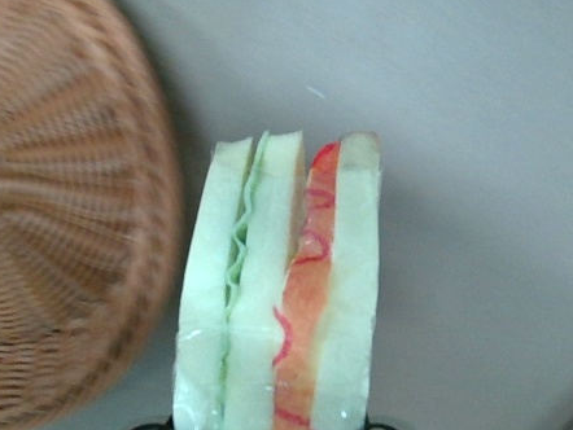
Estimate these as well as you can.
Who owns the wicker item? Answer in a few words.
The photo can't tell that.
Find the distance between the reddish-brown wicker basket at (3, 185) and the camera. Give it in cm. Return JSON.
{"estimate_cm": 29.4}
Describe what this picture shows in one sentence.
A wrapped sandwich with white bread and green and orange-red layers is seen close up beside a round brown wicker basket on a plain grey surface.
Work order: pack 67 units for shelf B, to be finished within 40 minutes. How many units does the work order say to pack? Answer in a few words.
67 units
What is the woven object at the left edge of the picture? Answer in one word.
Basket
